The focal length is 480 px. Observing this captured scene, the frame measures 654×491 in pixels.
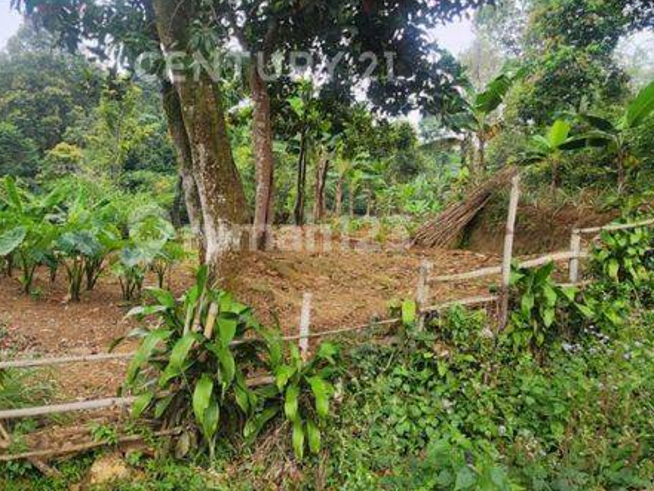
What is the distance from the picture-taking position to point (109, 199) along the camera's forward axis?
5834 mm

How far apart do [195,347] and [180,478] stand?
681 millimetres

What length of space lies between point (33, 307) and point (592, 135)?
294 inches

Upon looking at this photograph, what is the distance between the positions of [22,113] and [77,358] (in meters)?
21.6

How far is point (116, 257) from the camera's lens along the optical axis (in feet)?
16.8

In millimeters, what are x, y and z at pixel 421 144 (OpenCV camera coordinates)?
(3315, -3646, 17870)

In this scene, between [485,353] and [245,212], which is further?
[245,212]

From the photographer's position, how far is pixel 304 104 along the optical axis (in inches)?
273

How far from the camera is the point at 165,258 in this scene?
5105 mm

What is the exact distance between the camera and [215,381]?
8.66 feet

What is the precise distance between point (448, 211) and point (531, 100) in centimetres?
464

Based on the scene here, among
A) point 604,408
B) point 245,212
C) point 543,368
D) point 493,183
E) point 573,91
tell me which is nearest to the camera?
point 604,408

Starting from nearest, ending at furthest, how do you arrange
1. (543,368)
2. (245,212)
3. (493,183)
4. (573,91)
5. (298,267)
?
1. (543,368)
2. (245,212)
3. (298,267)
4. (493,183)
5. (573,91)

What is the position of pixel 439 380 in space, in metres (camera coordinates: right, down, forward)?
(0.70, 0.86, 3.21)

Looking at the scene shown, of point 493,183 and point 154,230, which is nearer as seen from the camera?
point 154,230

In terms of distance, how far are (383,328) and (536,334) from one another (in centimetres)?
111

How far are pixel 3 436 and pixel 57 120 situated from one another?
21587 millimetres

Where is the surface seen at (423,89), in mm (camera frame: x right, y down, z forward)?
(925, -1542, 4888)

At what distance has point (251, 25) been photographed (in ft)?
13.8

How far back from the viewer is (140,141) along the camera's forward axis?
1712 cm

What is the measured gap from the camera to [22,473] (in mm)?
2426

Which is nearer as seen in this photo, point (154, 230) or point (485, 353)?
point (485, 353)

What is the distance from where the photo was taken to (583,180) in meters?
8.53
